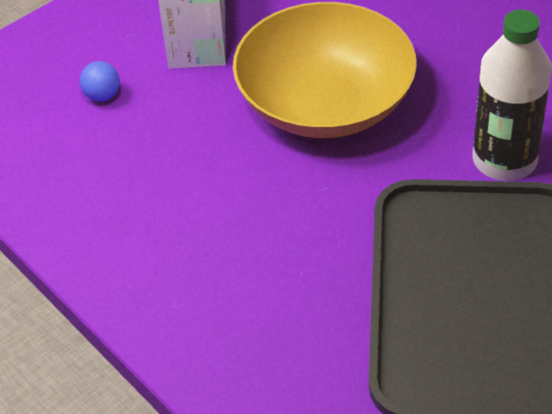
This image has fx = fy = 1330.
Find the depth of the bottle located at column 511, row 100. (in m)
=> 1.16 meters
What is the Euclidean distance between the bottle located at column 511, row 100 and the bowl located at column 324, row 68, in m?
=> 0.24 meters
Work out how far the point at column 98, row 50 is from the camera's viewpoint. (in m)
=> 1.38 meters
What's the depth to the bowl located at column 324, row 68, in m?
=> 1.34 meters
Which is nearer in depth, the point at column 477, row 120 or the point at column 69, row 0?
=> the point at column 477, row 120
